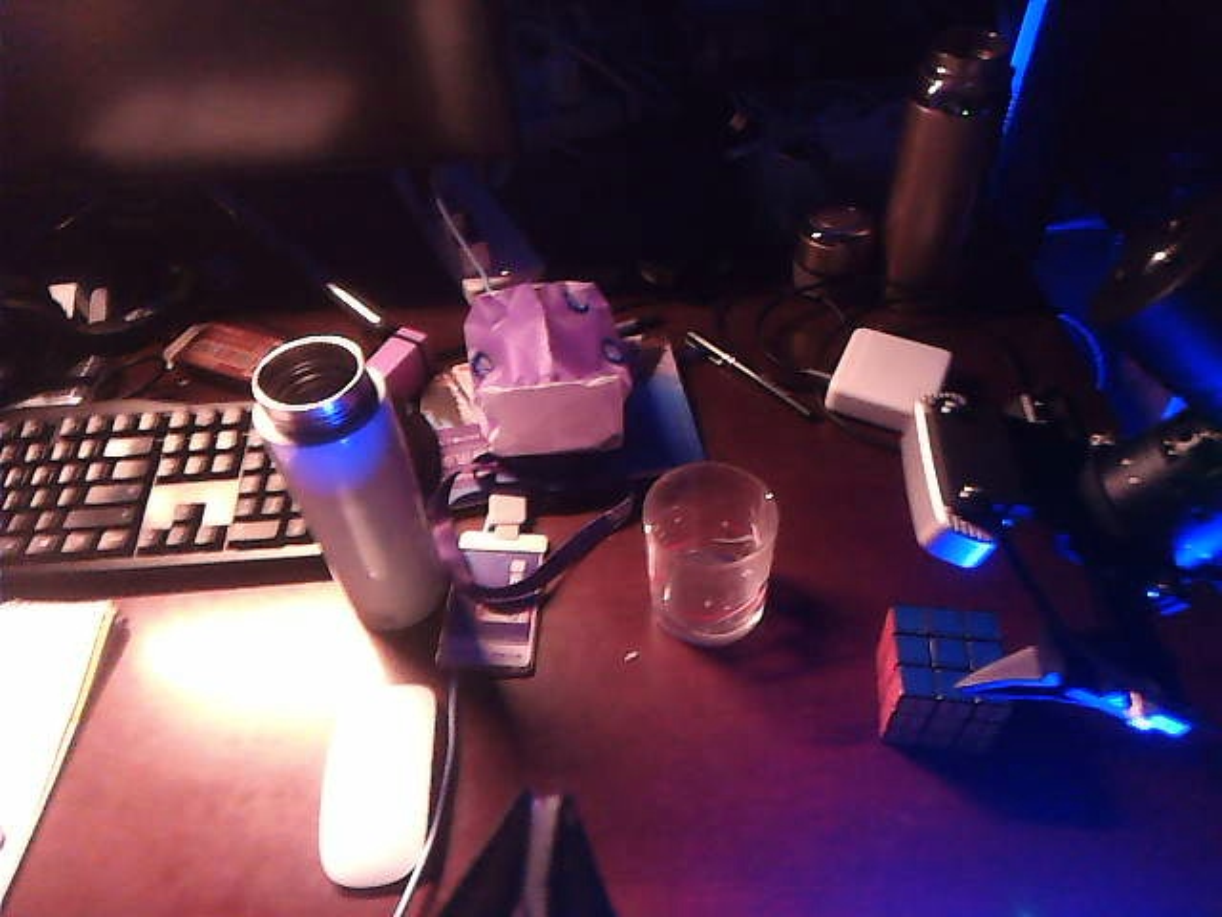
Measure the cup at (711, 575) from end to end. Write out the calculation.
Real span ≈ 11.5 cm
Edges: (711, 463), (711, 644)
Span in the image = 644 − 463 = 181 px
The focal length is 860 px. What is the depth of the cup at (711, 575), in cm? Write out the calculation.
Distance from the camera = focal length × real span / span in the image = 860 × 11.5 / 181 = 54.6 cm
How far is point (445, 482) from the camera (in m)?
0.638
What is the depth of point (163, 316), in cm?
72.8
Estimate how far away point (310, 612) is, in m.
0.578
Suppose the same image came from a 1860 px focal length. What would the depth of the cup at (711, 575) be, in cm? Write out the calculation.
Distance from the camera = focal length × real span / span in the image = 1860 × 11.5 / 181 = 118.2 cm
